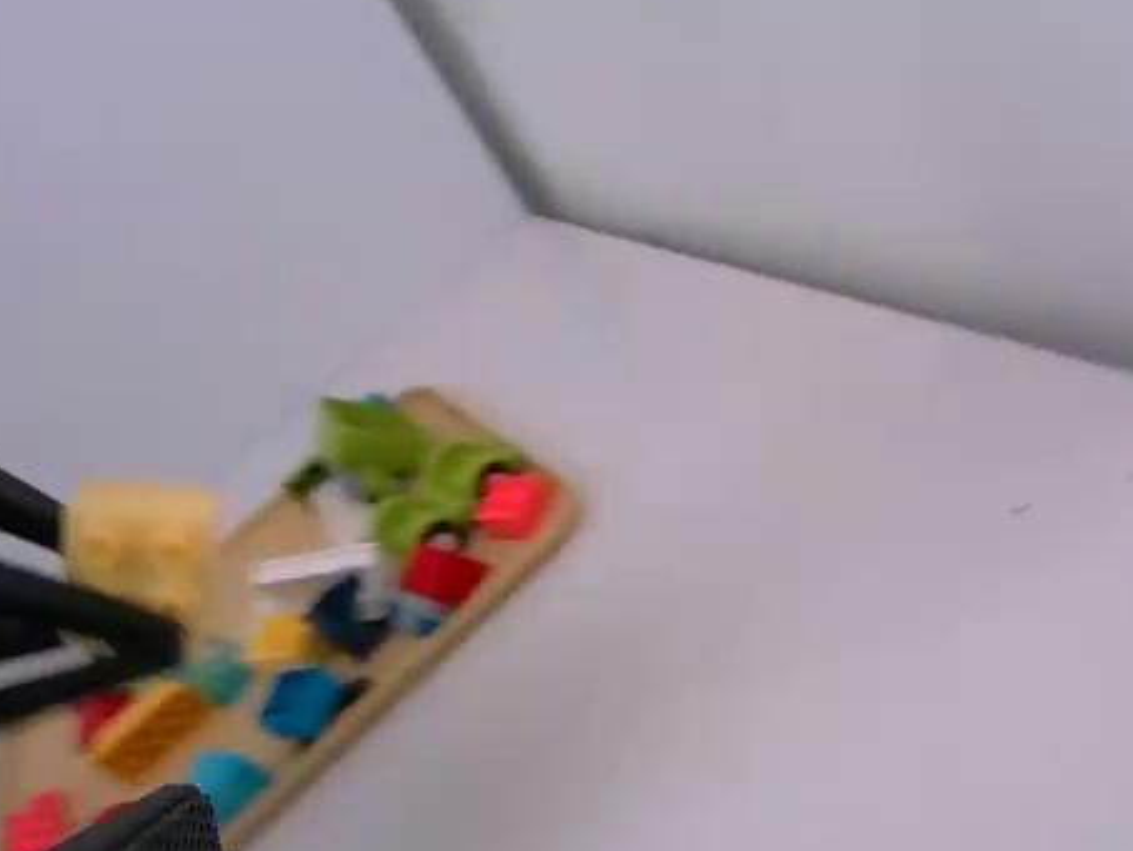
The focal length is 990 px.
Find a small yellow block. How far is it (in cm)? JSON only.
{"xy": [171, 712], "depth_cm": 56.0}
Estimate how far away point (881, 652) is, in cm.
39.7
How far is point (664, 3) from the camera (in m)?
0.542
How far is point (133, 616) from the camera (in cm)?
24.3
